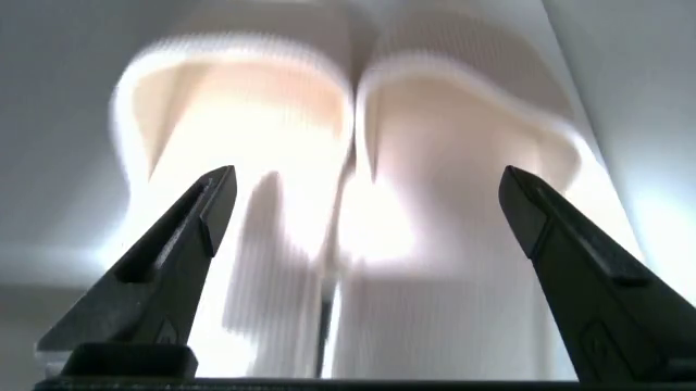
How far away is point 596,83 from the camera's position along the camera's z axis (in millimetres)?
240

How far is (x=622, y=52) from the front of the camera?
21.8 cm

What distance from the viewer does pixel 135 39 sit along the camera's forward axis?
22.9cm
